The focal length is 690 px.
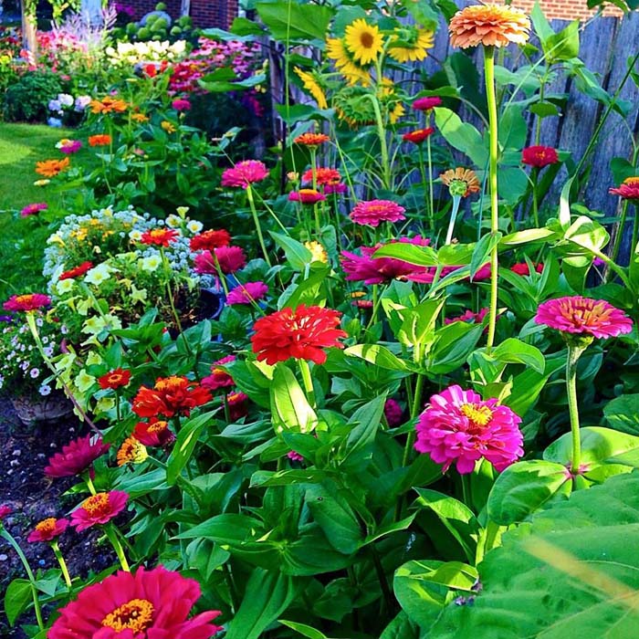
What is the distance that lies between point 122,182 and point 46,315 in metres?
1.35

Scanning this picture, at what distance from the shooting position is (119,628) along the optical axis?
53cm

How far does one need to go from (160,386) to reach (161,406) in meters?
0.05

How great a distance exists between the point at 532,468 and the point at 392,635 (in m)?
0.23

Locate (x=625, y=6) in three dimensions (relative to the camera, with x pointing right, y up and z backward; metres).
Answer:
(0.78, 0.80, -1.76)

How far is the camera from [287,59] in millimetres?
2215

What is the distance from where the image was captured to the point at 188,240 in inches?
108

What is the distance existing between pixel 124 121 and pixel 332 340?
446 cm

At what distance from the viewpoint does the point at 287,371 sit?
89 cm

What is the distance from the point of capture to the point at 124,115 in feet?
14.5

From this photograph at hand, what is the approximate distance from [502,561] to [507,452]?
272 mm

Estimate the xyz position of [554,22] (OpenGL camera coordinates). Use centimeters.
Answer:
(76, 96, -223)

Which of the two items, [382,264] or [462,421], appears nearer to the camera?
[462,421]

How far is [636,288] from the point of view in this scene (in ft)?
3.51

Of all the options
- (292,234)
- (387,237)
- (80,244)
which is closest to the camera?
(387,237)

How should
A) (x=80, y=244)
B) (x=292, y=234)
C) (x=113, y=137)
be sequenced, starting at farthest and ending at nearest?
(x=113, y=137) → (x=80, y=244) → (x=292, y=234)

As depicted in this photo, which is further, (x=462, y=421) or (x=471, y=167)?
(x=471, y=167)

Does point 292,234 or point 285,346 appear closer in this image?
point 285,346

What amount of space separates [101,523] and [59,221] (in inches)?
95.3

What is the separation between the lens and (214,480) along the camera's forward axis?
3.41 feet

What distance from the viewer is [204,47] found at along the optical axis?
7137mm

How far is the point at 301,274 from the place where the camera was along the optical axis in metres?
1.39

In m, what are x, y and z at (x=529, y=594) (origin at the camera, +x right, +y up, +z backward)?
(0.12, -0.16, -0.40)
